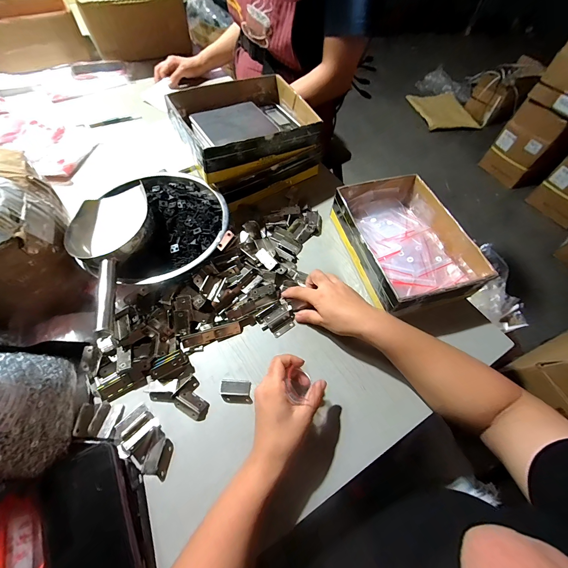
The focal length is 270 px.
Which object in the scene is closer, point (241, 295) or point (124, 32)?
point (241, 295)

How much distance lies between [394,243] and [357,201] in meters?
0.114

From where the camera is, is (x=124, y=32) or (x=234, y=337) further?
(x=124, y=32)

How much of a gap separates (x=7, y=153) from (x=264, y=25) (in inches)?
21.70

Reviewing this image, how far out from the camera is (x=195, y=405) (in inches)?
14.62

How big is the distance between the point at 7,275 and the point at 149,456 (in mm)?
295

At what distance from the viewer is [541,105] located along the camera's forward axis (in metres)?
1.474

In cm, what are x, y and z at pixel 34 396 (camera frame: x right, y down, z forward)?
(-27.6, 12.5, 30.0)

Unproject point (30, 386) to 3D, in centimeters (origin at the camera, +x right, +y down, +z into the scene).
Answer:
(-28.1, 11.3, 30.0)

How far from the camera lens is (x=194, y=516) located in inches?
12.44

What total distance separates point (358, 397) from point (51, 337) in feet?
1.469

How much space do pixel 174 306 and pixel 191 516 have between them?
26.4 cm

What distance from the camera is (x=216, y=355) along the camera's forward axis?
417 millimetres

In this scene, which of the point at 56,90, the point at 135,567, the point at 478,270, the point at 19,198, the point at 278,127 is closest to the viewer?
the point at 135,567

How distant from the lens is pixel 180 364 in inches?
15.23

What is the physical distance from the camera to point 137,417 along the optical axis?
0.365 metres

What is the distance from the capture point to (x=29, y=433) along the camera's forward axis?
29.1 centimetres

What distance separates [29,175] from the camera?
406 millimetres

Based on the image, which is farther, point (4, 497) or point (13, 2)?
point (13, 2)

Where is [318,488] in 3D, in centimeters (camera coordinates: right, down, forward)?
(4.3, 25.2, 33.4)

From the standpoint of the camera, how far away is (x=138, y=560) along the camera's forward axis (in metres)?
0.281

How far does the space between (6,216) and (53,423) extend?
254 millimetres

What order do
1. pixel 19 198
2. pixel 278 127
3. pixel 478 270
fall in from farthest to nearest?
pixel 278 127 > pixel 478 270 > pixel 19 198
